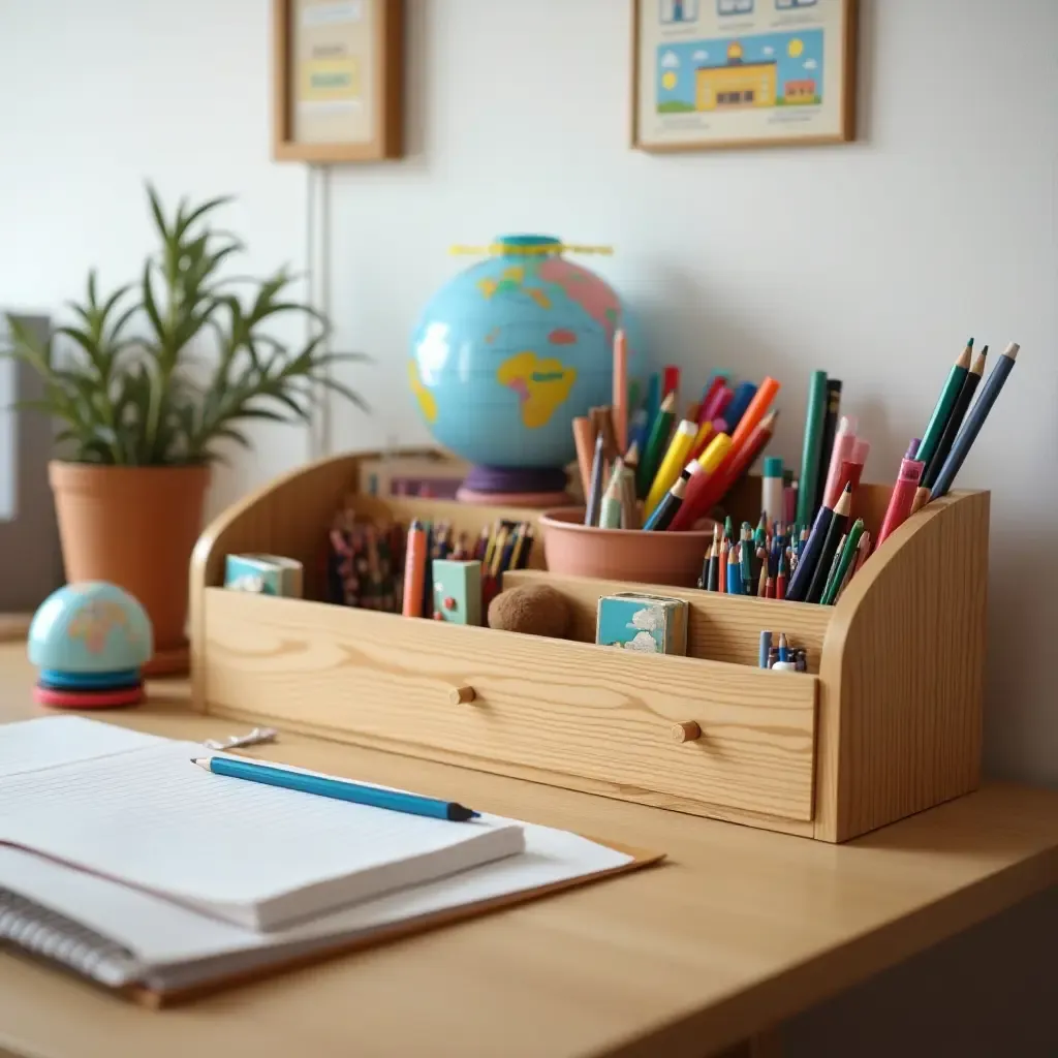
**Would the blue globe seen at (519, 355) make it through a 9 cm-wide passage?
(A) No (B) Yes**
(A) No

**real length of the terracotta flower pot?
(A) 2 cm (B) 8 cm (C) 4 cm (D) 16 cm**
(D) 16 cm

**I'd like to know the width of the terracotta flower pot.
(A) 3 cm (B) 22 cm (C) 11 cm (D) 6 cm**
(C) 11 cm

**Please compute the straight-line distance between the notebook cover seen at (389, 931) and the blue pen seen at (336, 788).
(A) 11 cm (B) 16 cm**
(B) 16 cm

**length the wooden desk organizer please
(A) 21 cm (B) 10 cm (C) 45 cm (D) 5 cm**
(C) 45 cm

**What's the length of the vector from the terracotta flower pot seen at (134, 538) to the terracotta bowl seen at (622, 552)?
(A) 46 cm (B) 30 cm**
(A) 46 cm

